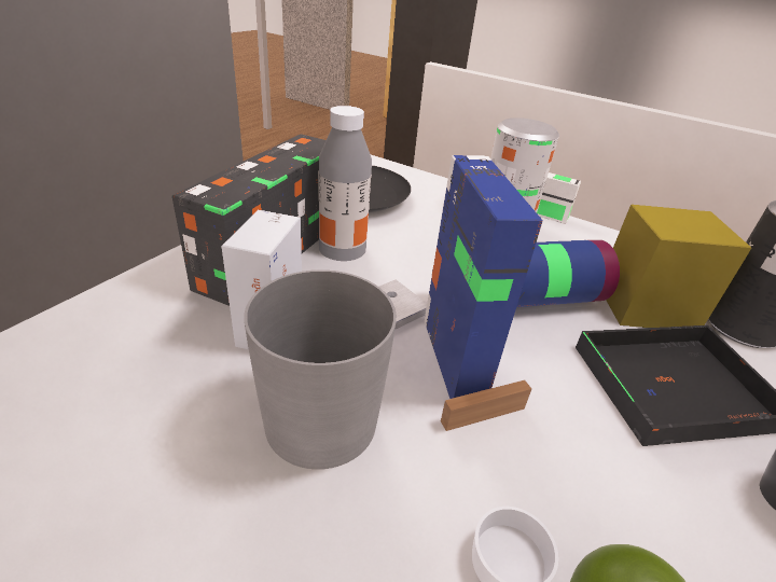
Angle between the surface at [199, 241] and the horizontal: 90 degrees
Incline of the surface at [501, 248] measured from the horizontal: 90 degrees
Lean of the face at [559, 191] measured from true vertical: 0 degrees
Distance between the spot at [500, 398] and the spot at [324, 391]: 14 cm
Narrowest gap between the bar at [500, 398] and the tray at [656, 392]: 7 cm
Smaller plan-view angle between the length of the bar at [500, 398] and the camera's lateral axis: 21 degrees
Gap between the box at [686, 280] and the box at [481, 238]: 16 cm
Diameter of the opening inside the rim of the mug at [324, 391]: 8 cm
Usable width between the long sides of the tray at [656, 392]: 10 cm
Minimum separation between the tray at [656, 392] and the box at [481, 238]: 10 cm
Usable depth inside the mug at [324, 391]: 9 cm
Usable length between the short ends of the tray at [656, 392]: 12 cm
